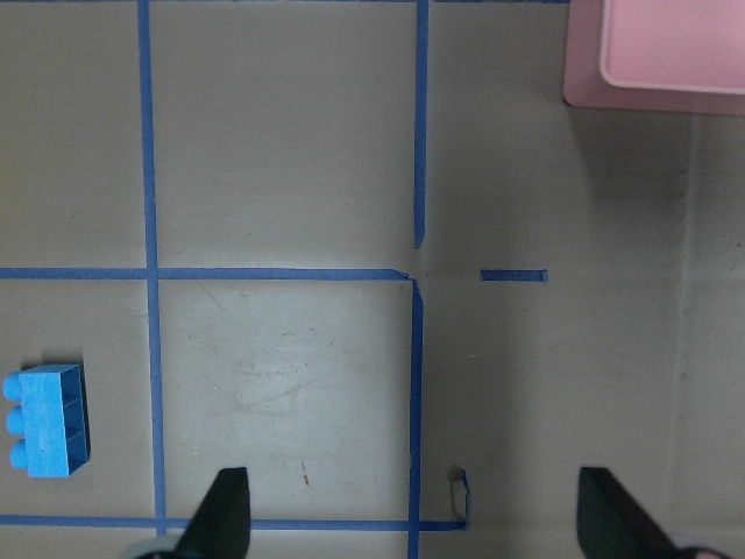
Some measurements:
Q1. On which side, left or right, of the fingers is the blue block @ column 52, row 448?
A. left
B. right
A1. A

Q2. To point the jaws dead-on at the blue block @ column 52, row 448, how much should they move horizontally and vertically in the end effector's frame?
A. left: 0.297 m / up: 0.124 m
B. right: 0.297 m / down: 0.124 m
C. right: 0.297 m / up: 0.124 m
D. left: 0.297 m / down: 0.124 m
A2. D

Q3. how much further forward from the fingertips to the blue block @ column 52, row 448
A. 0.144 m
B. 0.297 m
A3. B

